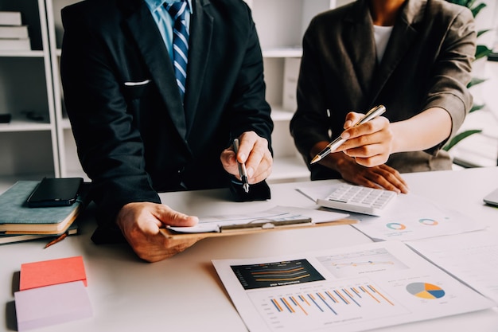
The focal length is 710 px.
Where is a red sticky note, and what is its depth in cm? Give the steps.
Location: (52, 272)
Endpoints: (21, 277), (83, 267)
Apparent span = sqrt((83 - 21)^2 + (277 - 267)^2) = 63 px
Physical span: about 7.4 cm
Depth = focal length * physical span / apparent span = 710 * 7.4 / 63 = 83.4 cm
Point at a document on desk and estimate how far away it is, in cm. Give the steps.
Location: (407, 218)
Endpoints: (297, 189), (482, 228)
Apparent span = sqrt((482 - 297)^2 + (228 - 189)^2) = 189 px
Physical span: about 26.5 cm
Depth = focal length * physical span / apparent span = 710 * 26.5 / 189 = 99.6 cm
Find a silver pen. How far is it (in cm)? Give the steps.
Location: (341, 140)
Endpoints: (310, 163), (384, 106)
Apparent span = sqrt((384 - 310)^2 + (163 - 106)^2) = 93 px
Physical span: about 13.0 cm
Depth = focal length * physical span / apparent span = 710 * 13.0 / 93 = 99.2 cm
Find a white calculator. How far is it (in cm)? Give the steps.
Location: (358, 199)
Endpoints: (318, 198), (392, 200)
Apparent span = sqrt((392 - 318)^2 + (200 - 198)^2) = 74 px
Physical span: about 10.9 cm
Depth = focal length * physical span / apparent span = 710 * 10.9 / 74 = 104.6 cm
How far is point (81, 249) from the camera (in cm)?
91.5
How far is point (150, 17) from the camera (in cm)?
111.1
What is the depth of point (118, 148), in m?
1.013
